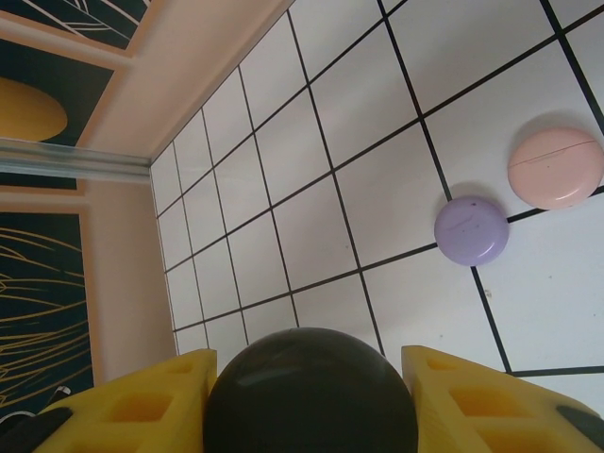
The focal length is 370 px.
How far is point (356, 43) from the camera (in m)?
0.348
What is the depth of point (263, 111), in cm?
44.3
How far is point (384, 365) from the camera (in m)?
0.083
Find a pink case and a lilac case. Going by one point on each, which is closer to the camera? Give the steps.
Pink case: at (555, 168), depth: about 21.7 cm
Lilac case: at (471, 229), depth: about 25.2 cm
Comparison: 21.7 < 25.2
Closer to the camera: pink case
